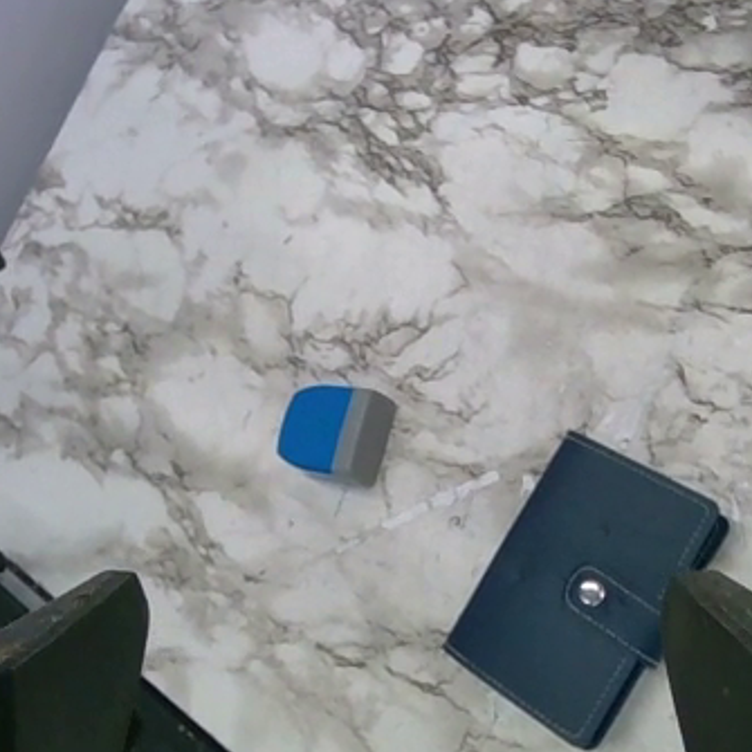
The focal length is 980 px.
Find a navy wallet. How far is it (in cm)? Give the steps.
Pixel: (557, 627)
Edges: (521, 705), (654, 471)
Apparent size = √((654 − 521)² + (705 − 471)²) = 269 px
True size ≈ 10.2 cm
Distance from the camera = focal length × true size / apparent size = 980 × 10.2 / 269 = 37.2 cm
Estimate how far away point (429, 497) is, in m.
0.44
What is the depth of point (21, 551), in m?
0.58
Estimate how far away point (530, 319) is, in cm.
43.8
